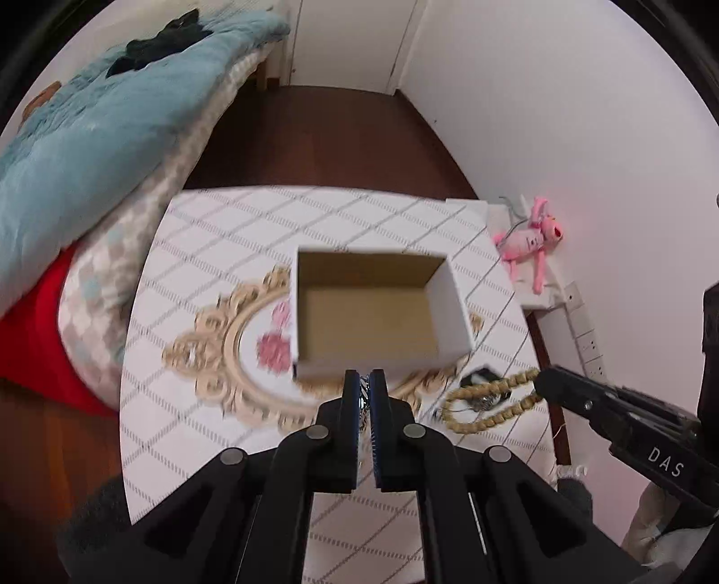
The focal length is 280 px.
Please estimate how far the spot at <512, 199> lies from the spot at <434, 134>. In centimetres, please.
82.3 centimetres
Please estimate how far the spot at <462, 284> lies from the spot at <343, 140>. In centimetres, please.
124.3 centimetres
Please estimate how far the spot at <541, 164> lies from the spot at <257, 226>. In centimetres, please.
96.3 centimetres
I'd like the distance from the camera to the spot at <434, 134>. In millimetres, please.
1404 millimetres
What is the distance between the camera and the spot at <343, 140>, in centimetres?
127.1 centimetres
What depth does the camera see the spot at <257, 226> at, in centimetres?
35.6 centimetres
